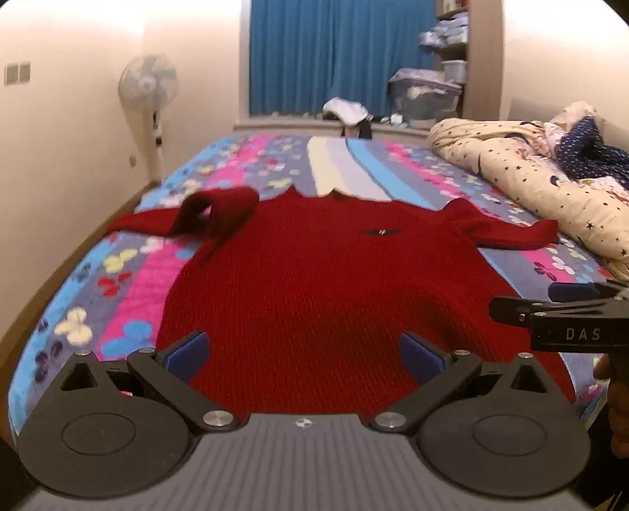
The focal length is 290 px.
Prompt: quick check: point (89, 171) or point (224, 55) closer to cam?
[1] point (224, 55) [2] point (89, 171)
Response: 2

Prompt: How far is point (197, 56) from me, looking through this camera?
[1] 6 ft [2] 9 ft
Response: 1

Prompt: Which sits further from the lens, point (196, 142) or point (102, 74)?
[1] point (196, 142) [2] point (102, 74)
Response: 1

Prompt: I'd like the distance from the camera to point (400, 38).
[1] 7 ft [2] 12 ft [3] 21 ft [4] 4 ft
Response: 1

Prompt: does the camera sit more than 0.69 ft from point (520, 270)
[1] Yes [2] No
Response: 1

